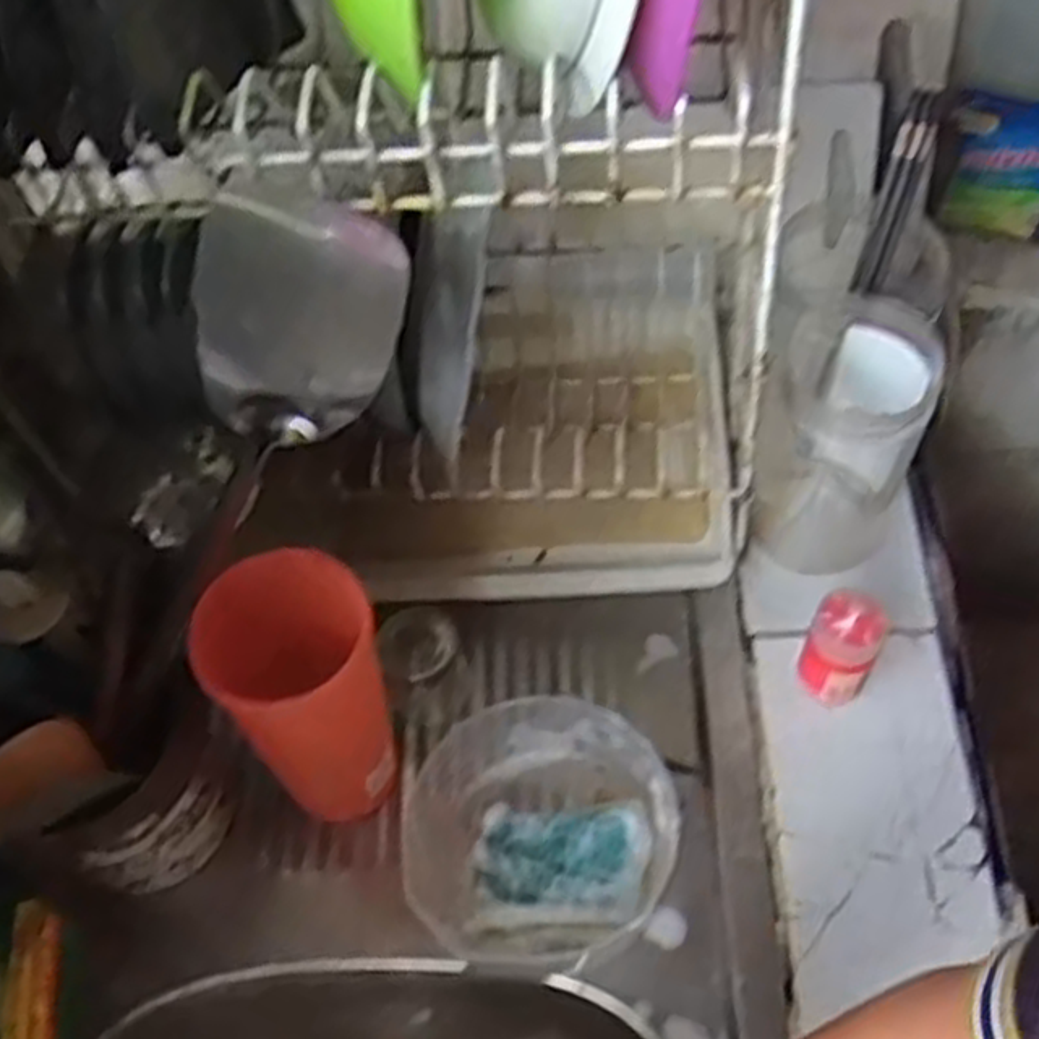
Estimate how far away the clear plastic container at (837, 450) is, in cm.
70.1
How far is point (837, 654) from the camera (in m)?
0.659
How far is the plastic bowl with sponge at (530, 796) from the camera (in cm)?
64.0
